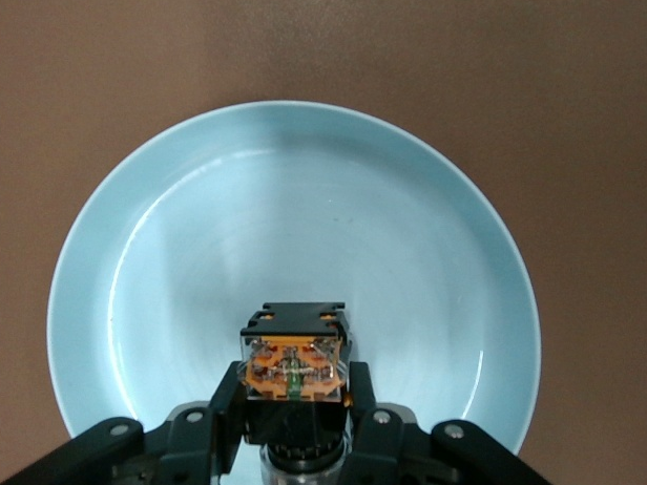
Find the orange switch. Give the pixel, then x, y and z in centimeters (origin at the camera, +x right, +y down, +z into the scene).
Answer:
[295,364], at (-0.9, 3.9, 12.8)

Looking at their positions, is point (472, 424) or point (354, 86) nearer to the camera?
point (472, 424)

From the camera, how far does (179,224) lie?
164 millimetres

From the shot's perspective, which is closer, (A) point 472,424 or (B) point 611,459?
(A) point 472,424

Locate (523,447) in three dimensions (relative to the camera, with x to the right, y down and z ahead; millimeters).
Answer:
(83, 85, 167)

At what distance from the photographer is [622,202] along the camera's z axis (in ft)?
0.507

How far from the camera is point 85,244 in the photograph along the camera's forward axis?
156mm

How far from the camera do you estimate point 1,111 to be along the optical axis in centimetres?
17.2

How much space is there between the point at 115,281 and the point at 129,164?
0.051m

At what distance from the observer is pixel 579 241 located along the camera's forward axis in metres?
0.157

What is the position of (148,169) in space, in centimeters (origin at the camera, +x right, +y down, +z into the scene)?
(-6.6, -2.8, 15.3)

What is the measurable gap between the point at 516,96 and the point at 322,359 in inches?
4.78

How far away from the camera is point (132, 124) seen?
168 mm

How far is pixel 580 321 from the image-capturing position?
160 mm

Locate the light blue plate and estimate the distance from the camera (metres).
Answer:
[299,198], 0.160 metres

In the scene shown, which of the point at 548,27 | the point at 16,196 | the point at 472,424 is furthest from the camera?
the point at 16,196

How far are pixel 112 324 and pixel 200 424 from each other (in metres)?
0.080

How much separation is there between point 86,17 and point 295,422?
17.7cm

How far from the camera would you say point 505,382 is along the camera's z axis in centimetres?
15.2
